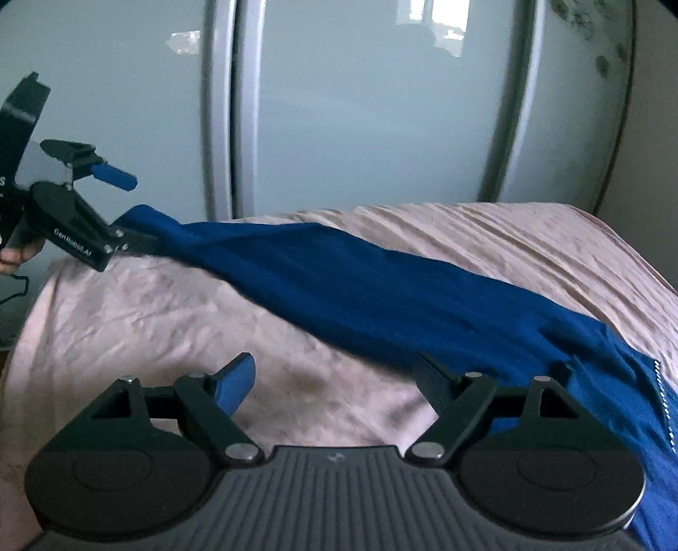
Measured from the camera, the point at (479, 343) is 20.1 centimeters away.
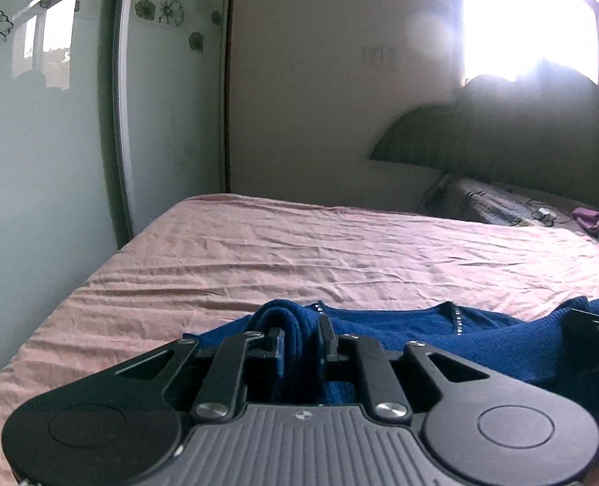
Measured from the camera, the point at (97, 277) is 39.9 centimeters away.
